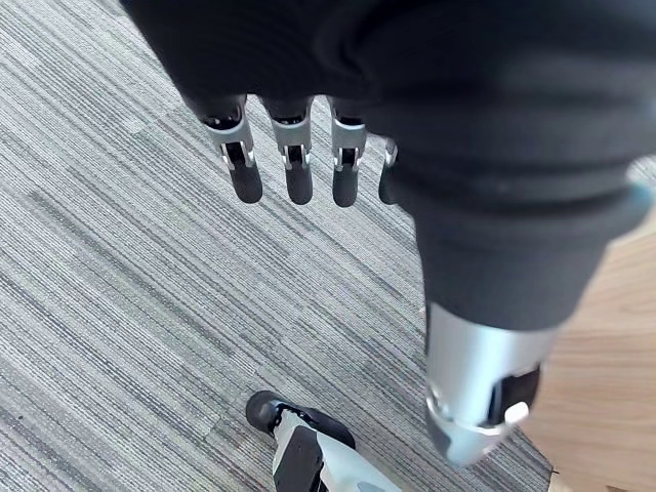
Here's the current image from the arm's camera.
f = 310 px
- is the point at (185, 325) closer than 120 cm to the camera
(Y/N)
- Y.
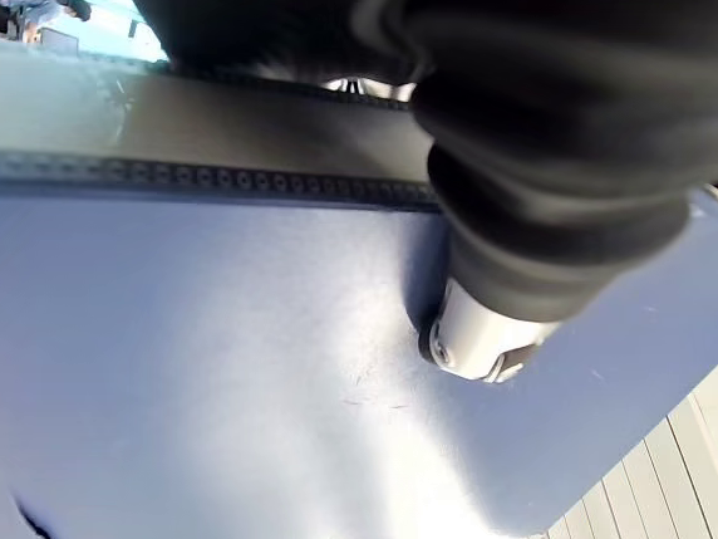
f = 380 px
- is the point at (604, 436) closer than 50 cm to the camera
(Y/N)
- Y.
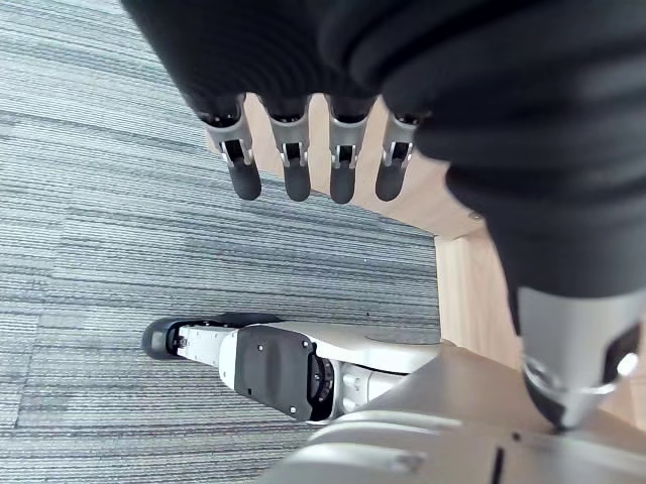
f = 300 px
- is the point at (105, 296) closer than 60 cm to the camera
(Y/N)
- Y.
